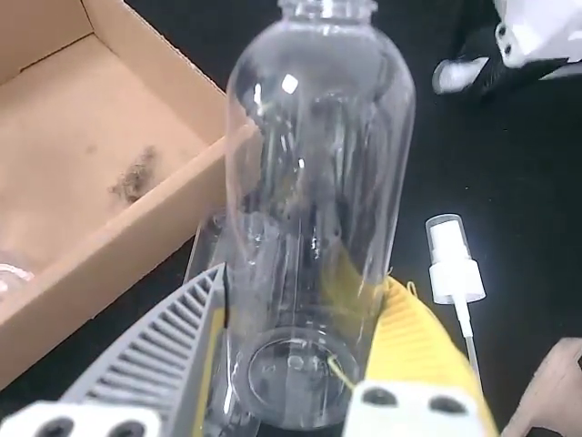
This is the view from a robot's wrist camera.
| pixel (85, 66) z-depth | 287 mm |
| pixel (85, 66) to pixel (181, 45) dist | 67 mm |
| nearer of pixel (72, 267) and pixel (315, 360) | pixel (315, 360) |
| pixel (446, 376) distance from lens | 85 mm |
| distance from camera to pixel (217, 80) | 281 mm |
